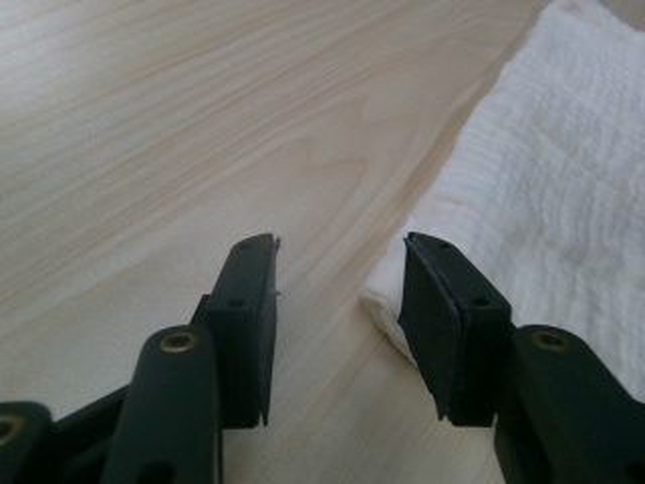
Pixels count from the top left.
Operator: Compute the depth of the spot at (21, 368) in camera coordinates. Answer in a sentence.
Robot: In camera coordinates, the spot at (21, 368) has a depth of 107 millimeters.
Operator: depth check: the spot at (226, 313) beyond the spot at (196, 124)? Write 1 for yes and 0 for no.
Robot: 0
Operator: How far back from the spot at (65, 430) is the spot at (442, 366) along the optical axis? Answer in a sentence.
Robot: The depth gap between the spot at (65, 430) and the farther spot at (442, 366) is 22 millimeters.
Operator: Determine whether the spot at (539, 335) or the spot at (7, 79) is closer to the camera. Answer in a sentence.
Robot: Between the spot at (539, 335) and the spot at (7, 79), the one closer to the camera is the spot at (539, 335).
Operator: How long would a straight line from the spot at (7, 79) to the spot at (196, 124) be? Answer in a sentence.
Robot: The spot at (196, 124) lies at a distance from the spot at (7, 79) of about 68 millimeters.
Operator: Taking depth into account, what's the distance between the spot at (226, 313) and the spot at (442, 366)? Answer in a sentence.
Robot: The Euclidean distance from the spot at (226, 313) to the spot at (442, 366) measures 40 millimeters.
